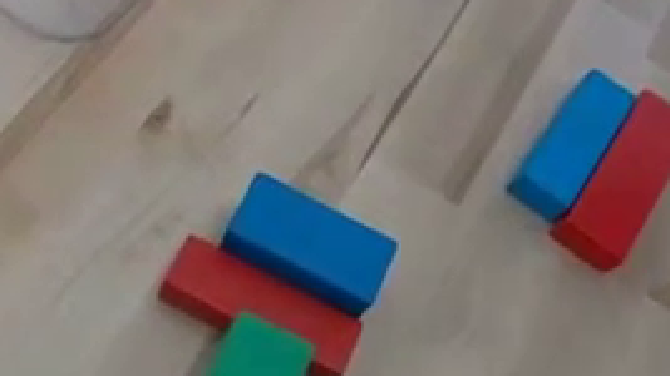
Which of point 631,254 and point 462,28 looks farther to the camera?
point 462,28

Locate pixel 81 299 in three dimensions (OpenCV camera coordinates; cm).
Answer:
(-9.5, 4.1, 29.4)

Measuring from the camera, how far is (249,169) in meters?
0.34

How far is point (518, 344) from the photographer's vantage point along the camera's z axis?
0.34 m

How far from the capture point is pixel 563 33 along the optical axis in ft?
1.43

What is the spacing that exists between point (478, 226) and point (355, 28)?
109mm

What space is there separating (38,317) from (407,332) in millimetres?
145

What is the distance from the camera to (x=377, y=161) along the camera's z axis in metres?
0.37

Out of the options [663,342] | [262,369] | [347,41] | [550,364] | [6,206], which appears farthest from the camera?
[347,41]

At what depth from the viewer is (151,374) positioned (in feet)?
0.95

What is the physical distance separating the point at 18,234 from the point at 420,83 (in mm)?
194

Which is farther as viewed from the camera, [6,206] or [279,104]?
[279,104]

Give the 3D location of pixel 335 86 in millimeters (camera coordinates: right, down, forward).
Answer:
(-2, -45, 378)

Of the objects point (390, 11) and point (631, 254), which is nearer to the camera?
point (631, 254)

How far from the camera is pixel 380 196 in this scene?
0.36 m

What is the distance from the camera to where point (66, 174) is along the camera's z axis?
1.039 ft

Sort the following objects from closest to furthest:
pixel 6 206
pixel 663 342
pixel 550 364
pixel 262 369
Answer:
pixel 262 369 < pixel 6 206 < pixel 550 364 < pixel 663 342

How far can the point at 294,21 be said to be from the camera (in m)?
0.39

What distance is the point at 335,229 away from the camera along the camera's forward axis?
310 millimetres

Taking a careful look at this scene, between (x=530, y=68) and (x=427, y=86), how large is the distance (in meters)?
0.06

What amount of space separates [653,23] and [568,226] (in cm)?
14.4

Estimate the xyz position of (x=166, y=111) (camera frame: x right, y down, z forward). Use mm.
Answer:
(-72, -33, 345)

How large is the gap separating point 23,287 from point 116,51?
0.12 m
